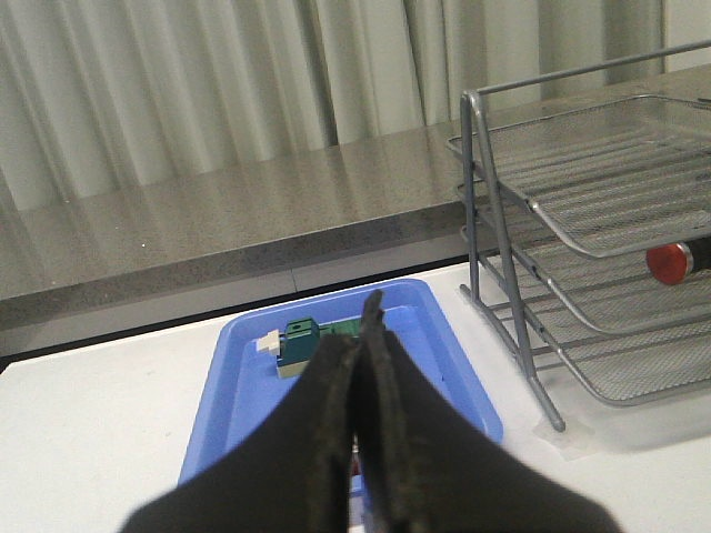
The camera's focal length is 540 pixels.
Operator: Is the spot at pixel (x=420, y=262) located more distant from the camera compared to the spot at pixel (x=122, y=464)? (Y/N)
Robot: Y
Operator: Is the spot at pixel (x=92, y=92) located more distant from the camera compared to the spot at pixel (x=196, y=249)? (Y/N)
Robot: Y
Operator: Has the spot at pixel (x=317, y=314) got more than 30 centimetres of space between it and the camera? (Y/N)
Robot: Y
